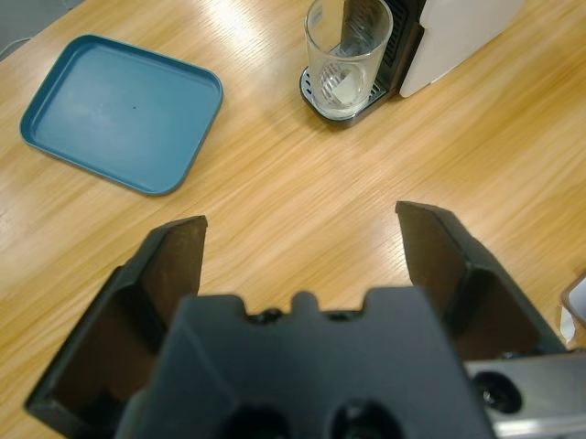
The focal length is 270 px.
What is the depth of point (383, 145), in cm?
31.7
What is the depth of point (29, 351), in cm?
29.7
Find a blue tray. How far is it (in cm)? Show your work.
Pixel: (124, 112)
Endpoints: (96, 173), (146, 50)
Apparent size = √((146 − 96)² + (173 − 50)²) = 133 px
Real size ≈ 17.2 cm
Depth = focal length × real size ÷ apparent size = 270 × 17.2 ÷ 133 = 34.9 cm
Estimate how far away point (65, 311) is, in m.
0.30
